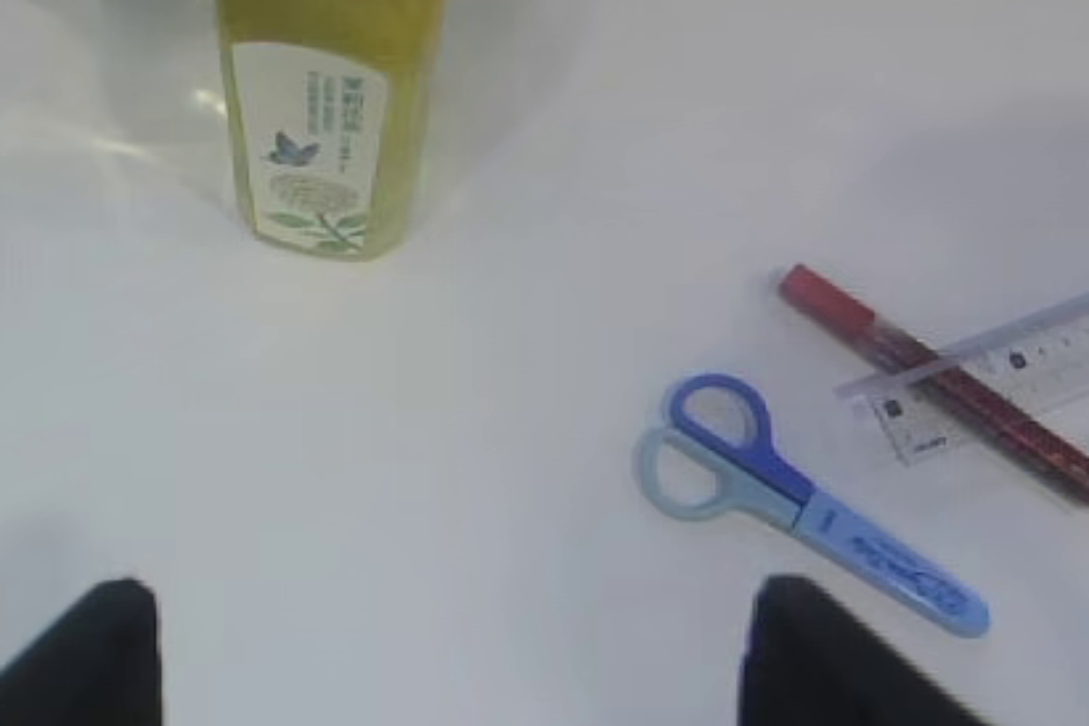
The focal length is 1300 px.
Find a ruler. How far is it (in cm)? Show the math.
Pixel: (1055, 356)
Edges: (1044, 310), (1077, 399)
Apparent span = sqrt((1077 - 1044)^2 + (399 - 310)^2) = 95 px
True span: about 3.4 cm
Depth = focal length * true span / apparent span = 1300 * 3.4 / 95 = 46.5 cm
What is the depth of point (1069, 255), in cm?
48.4
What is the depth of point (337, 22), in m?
0.335
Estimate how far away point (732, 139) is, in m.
0.492
